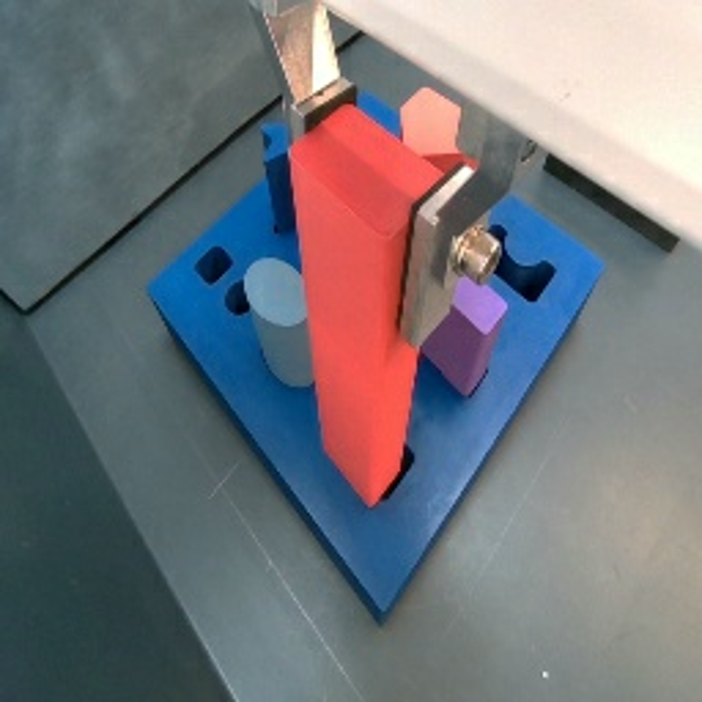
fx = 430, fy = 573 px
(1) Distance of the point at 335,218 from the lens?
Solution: Somewhere near 13.0 cm.
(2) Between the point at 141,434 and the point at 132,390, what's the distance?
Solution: The distance is about 3.1 cm.
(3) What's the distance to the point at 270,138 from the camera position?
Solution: Roughly 28.4 cm.
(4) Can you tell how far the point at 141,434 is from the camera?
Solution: Around 31.4 cm.
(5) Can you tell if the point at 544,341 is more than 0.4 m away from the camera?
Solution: No
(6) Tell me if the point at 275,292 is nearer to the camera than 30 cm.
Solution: Yes
